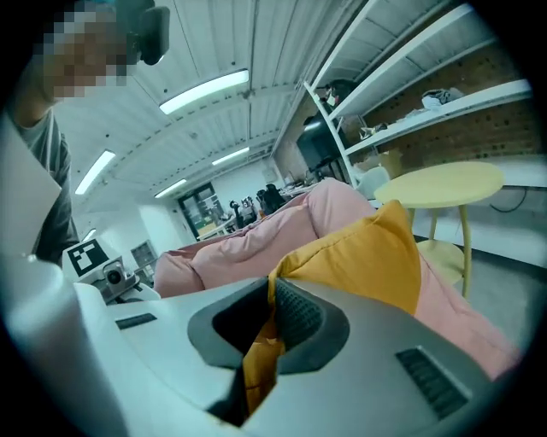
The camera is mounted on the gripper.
Not the pixel distance, the real one: how far is the spot at (257, 135) from the spot at (332, 123)? [inches] No need to be exact. Digits only.
136
Tell me the distance from the viewpoint to the spot at (285, 248). [inches] No need to be exact. Digits only.
13
How far does the spot at (208, 200) sit from the spot at (207, 279)? [inches] No need to be exact. Digits only.
200
Along the viewing direction, how far away is the spot at (178, 282)? [inches] No need to be exact. Digits only.
11
The spot at (207, 279) and the spot at (198, 202): which is further from the camera?
spot at (198, 202)
Please estimate how far the spot at (285, 248) lies from the spot at (198, 202). [inches] No need to be exact. Digits only.
210
